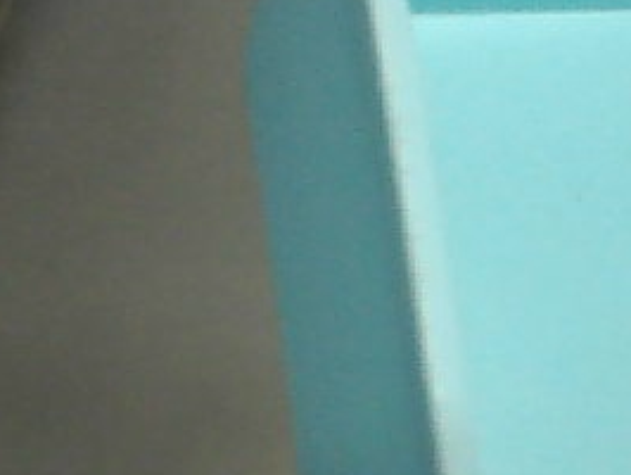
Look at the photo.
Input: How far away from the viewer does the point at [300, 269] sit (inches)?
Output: 7.4 inches
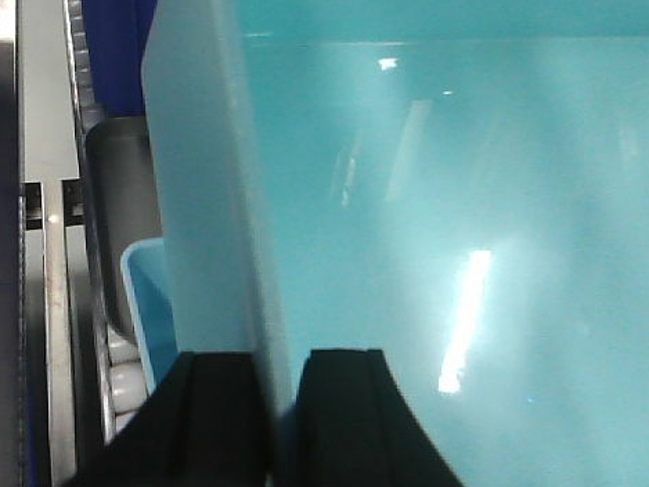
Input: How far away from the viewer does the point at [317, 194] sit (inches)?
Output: 9.2 inches
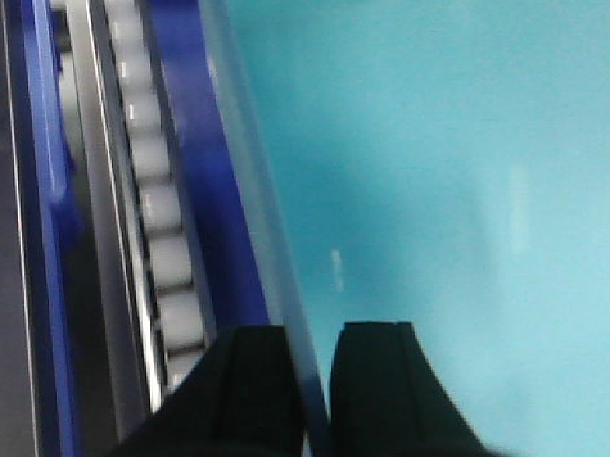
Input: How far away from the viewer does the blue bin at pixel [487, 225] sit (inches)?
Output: 8.4 inches
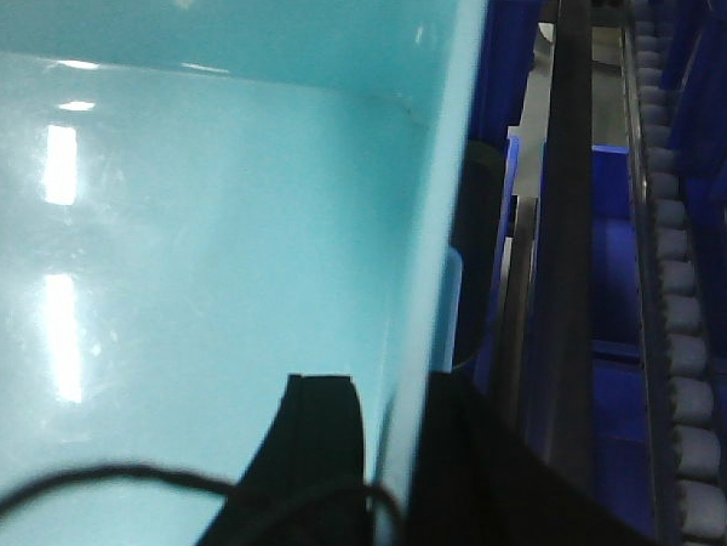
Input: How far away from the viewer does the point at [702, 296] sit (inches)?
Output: 17.3 inches
